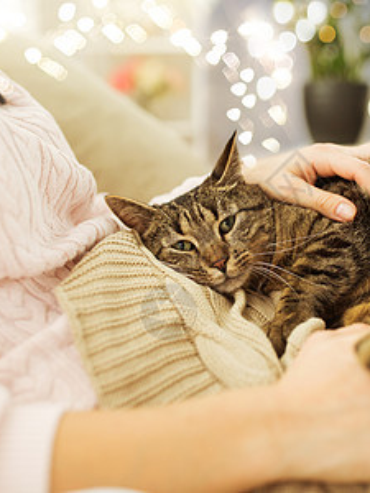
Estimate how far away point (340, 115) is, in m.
1.259
